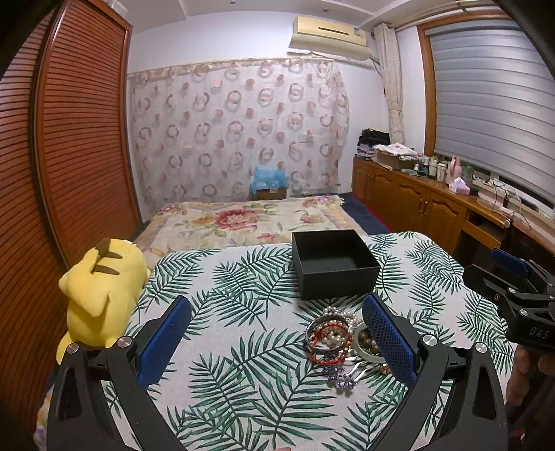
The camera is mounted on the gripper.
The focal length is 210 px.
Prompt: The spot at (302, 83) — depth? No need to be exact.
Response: 177 centimetres.

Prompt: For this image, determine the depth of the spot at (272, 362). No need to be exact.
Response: 23 centimetres.

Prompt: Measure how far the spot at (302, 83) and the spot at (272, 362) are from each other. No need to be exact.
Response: 233 centimetres.

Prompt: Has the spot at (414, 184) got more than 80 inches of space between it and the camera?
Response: No.

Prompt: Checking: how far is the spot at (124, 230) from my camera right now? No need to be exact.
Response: 99 centimetres.

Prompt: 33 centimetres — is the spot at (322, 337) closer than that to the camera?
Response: Yes.

